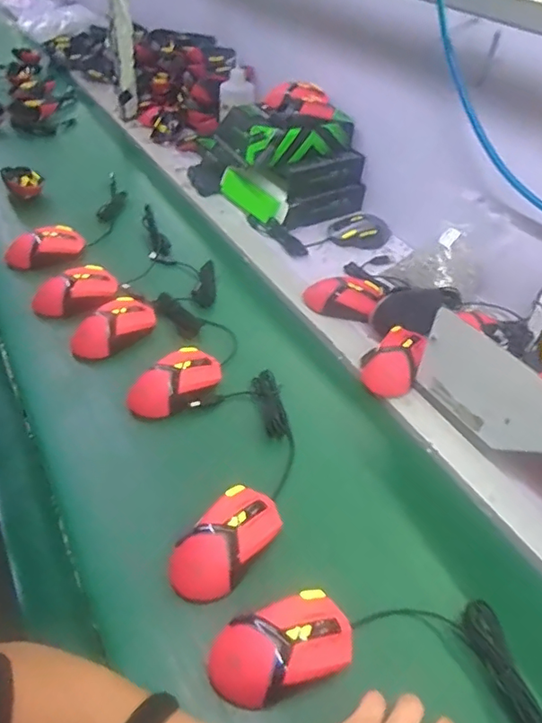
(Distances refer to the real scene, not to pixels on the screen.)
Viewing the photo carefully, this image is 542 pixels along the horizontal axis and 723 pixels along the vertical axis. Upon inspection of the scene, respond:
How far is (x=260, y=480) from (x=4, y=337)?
448 mm

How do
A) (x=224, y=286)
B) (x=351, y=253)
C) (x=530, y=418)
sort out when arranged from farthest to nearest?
(x=351, y=253), (x=224, y=286), (x=530, y=418)

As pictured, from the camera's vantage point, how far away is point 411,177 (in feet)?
4.506

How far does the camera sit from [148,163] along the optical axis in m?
1.155

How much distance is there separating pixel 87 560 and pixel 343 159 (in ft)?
2.630

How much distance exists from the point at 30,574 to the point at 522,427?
52.7cm

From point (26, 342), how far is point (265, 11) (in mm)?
1126

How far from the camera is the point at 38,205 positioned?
3.738 feet

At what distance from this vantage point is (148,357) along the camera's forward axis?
72.6cm

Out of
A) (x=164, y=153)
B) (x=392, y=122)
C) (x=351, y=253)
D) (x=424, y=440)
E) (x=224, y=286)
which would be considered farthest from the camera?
(x=392, y=122)

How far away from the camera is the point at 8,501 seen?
1.838 ft

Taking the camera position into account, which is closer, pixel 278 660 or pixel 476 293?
pixel 278 660

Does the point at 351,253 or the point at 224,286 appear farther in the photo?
the point at 351,253

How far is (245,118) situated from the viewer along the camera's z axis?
3.419ft

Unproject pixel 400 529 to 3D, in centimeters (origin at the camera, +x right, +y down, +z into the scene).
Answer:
(14.2, 18.4, 60.6)

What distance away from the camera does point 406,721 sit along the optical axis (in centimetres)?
39.8

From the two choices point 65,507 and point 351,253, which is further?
point 351,253

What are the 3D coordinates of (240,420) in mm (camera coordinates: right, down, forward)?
(-37, 73, 662)

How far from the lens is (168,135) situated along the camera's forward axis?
1.249 m

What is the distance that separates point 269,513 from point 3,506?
0.277 m

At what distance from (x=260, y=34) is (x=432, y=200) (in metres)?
0.660

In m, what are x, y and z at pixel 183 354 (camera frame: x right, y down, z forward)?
(-0.113, -0.010, 0.685)

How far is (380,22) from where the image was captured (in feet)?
4.189
